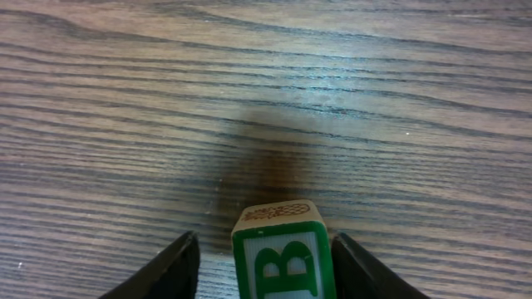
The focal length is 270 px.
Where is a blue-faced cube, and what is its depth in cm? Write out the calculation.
Position in the image: (283, 261)
Opposite edges: (235, 259), (329, 247)
Span in pixels = √((329 - 235)² + (259 - 247)²) = 95 px
True span ≈ 2.8 cm
Depth = focal length × true span / span in pixels = 270 × 2.8 / 95 = 8.0 cm
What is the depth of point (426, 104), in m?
0.107
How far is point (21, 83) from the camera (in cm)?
11.8
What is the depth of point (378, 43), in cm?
10.8
